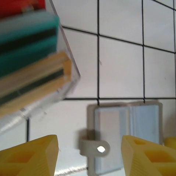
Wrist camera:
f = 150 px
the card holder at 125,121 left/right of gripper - Right
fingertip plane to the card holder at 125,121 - 11.7 cm
